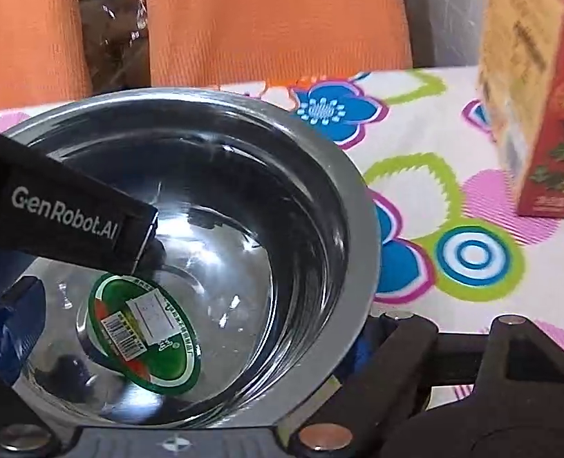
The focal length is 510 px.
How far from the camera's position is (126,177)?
0.178 meters

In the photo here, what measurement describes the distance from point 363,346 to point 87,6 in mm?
938

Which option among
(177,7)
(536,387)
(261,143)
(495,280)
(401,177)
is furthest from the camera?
(177,7)

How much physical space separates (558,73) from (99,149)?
0.594 ft

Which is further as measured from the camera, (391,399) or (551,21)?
(551,21)

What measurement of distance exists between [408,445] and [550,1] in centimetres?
18.7

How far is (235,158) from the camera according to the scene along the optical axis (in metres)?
0.167

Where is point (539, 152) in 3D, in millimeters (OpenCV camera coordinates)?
(115, -29, 207)

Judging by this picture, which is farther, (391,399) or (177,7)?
(177,7)

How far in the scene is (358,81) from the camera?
324mm

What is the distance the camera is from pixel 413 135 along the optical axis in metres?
0.281

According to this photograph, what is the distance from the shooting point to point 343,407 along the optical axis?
0.228 feet

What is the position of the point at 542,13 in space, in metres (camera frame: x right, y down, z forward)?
(0.114, -0.084, 0.184)

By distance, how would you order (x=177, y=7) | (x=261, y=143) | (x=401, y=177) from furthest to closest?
(x=177, y=7) > (x=401, y=177) > (x=261, y=143)

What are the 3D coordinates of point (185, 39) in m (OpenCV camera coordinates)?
(-0.128, -0.259, 0.665)

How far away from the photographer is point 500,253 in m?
0.220

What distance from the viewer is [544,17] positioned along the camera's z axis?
0.182 meters

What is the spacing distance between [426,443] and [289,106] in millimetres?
266

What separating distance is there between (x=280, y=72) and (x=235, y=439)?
696 millimetres

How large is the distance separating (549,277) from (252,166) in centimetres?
14.4

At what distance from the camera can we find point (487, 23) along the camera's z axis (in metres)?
0.271

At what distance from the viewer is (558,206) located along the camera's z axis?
22.6cm

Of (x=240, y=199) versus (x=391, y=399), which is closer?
(x=391, y=399)
